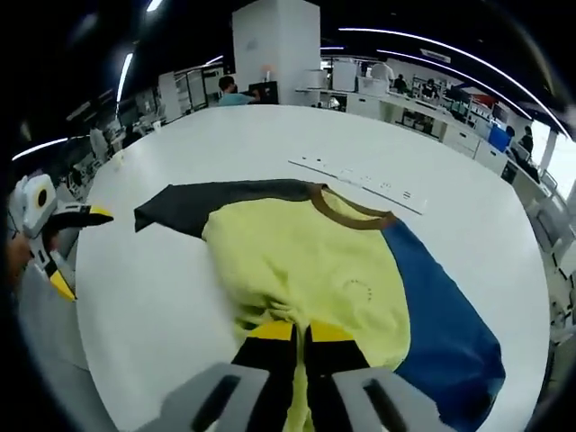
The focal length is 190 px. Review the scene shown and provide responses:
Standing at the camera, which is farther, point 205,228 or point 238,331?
point 205,228

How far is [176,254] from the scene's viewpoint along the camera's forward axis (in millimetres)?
231

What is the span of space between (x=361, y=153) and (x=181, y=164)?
1.609 feet

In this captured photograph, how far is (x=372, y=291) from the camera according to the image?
183mm

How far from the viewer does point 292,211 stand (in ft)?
0.891

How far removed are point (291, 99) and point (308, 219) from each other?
248.0 cm

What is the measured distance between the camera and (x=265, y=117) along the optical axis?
2.410 feet

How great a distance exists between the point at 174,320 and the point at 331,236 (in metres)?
0.219

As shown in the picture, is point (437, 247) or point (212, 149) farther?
point (212, 149)

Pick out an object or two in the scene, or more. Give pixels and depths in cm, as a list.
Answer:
- white table [179, 298]: 18.5 cm

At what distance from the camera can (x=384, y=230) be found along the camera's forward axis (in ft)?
0.798

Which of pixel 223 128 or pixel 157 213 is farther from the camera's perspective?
pixel 223 128

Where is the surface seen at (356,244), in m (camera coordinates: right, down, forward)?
(0.074, 0.017, 0.228)

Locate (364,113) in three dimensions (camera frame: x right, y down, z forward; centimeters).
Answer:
(72.6, -127.5, 168.8)

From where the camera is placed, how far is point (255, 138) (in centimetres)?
52.8

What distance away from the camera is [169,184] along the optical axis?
1.215 feet

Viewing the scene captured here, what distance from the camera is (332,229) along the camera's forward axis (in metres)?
0.247

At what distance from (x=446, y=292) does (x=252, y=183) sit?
13.81 inches
